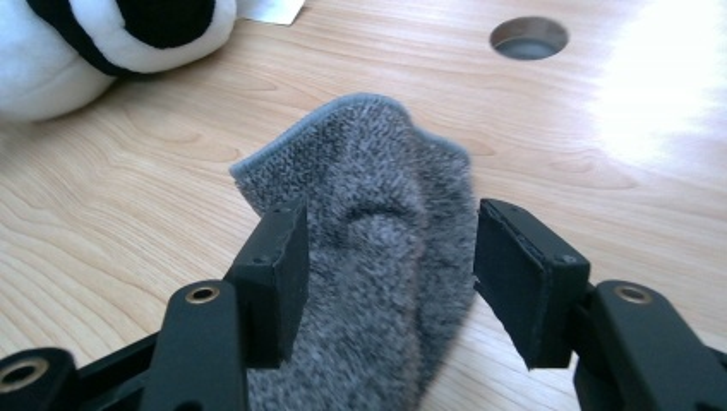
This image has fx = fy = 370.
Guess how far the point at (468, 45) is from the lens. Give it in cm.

The distance between the lens and the point at (468, 45) is 26.1 centimeters.

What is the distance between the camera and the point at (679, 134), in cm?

The estimated depth of the point at (679, 134) from the camera is 18.9 centimeters.

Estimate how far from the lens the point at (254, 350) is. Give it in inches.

The depth of the point at (254, 350) is 2.9 inches.

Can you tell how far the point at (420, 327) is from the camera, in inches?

The depth of the point at (420, 327) is 6.2 inches.

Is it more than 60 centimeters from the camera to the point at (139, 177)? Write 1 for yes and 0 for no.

0

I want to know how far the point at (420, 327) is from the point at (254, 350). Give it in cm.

Going straight from the point at (420, 327) to the point at (254, 350) covers 9.9 centimeters.

